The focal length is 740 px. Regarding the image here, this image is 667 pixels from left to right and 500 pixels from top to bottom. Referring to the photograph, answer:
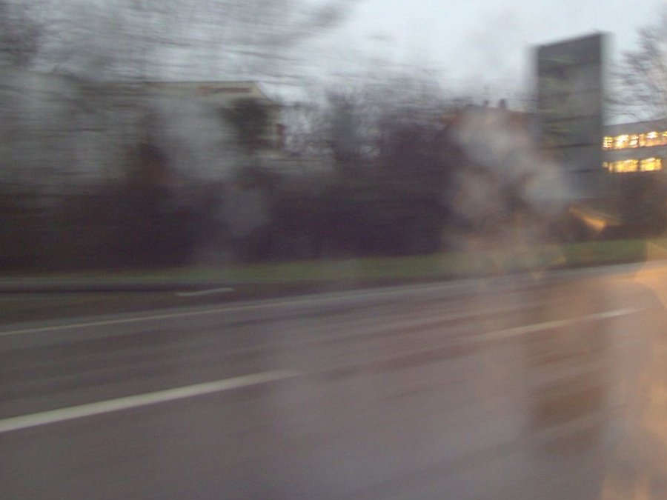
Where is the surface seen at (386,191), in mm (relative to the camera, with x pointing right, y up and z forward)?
(1408, 1477, 19146)

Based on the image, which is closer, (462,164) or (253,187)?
(253,187)

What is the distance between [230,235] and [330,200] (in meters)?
3.09

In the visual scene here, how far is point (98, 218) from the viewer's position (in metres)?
13.8

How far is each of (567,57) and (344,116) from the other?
6.40 metres

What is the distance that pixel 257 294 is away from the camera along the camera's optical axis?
430 inches

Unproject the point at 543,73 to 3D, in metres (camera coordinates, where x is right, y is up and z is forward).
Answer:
(5.94, 4.77, 20.22)

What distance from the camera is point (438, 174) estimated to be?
1955 cm

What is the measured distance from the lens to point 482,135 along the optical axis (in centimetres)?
2518

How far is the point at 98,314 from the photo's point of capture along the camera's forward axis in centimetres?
934

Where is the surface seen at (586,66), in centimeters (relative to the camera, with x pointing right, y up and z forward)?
(677, 471, 1906)

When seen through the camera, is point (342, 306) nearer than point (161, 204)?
Yes

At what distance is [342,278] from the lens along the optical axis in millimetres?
12684

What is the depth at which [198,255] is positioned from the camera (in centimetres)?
1502

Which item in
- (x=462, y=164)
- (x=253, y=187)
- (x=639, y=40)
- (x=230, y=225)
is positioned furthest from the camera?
(x=639, y=40)

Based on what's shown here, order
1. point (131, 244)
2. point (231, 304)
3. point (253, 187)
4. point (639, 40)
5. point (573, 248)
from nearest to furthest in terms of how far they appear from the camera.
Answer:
point (231, 304), point (131, 244), point (253, 187), point (573, 248), point (639, 40)

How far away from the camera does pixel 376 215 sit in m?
18.0

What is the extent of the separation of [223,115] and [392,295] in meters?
7.06

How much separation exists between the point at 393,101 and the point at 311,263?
6.46 metres

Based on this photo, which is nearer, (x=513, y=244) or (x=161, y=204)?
(x=161, y=204)

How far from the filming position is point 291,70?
17.3 metres

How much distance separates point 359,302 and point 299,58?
746cm

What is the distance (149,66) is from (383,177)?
6.28m
